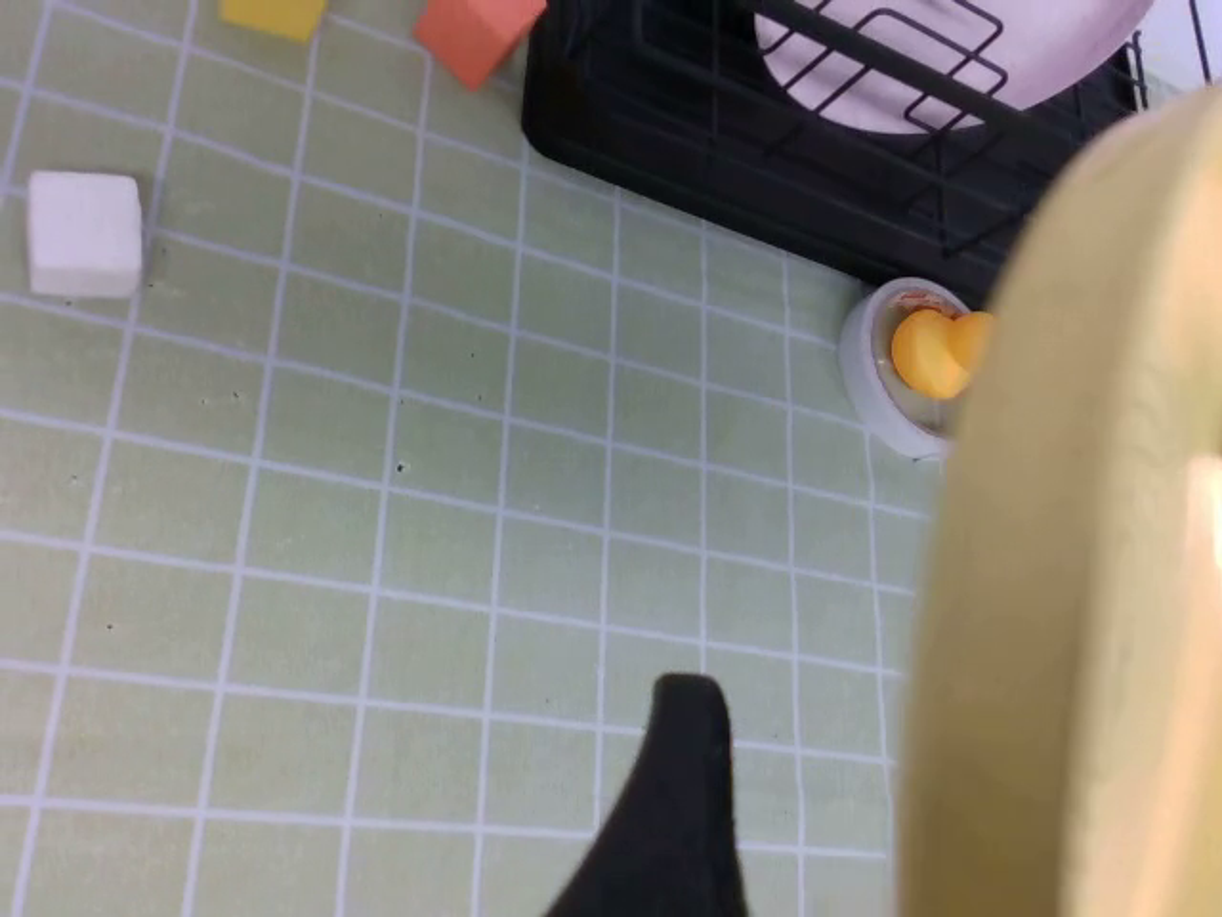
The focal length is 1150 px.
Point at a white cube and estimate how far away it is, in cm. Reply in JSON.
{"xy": [86, 234], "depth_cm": 39.6}
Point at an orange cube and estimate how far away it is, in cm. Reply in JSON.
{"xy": [478, 29], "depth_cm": 51.3}
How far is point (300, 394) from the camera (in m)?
0.445
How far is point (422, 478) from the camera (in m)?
0.459
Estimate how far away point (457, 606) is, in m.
0.448
